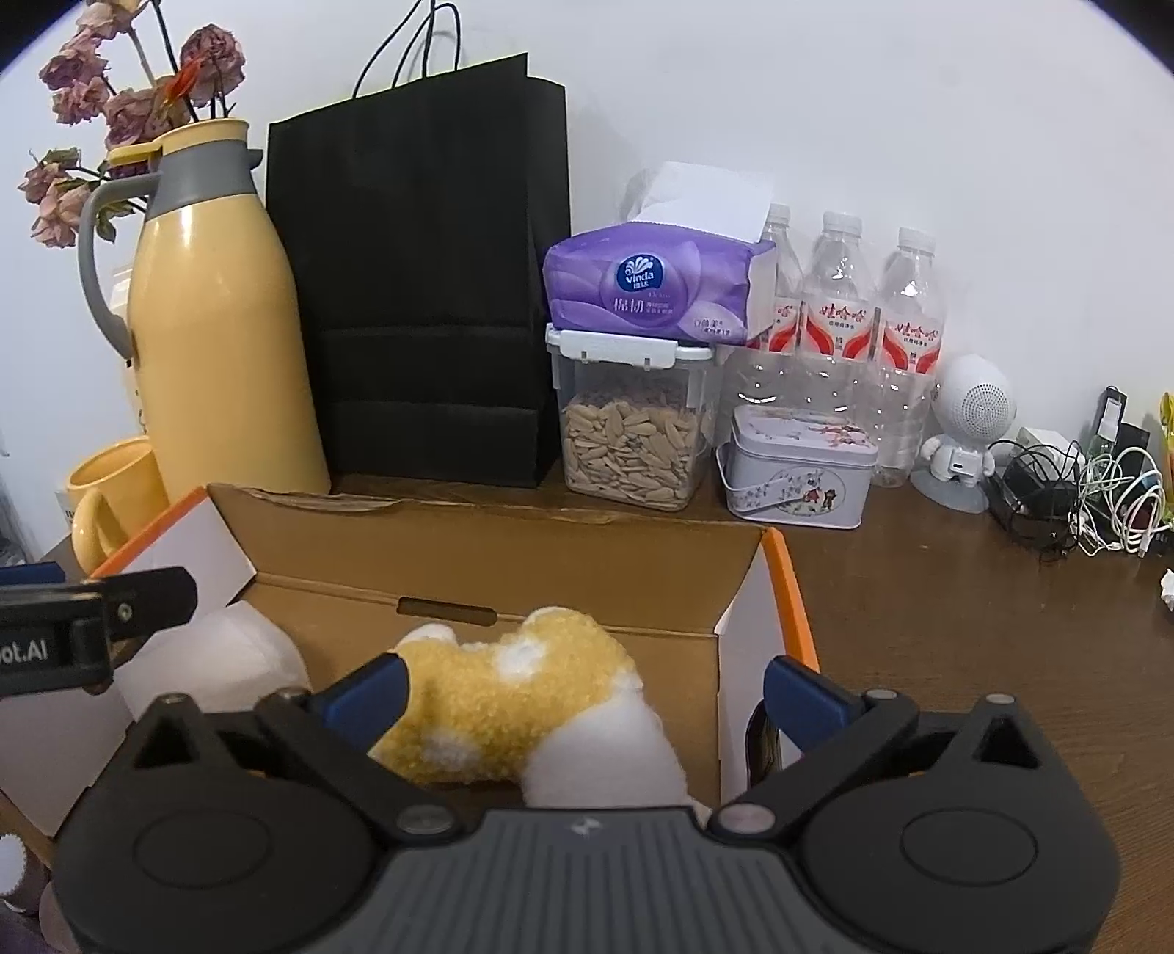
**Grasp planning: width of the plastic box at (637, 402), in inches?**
4.3 inches

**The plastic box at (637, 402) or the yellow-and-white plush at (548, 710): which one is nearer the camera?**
the yellow-and-white plush

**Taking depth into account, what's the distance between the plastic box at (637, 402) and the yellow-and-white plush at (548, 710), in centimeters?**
23.5 centimeters

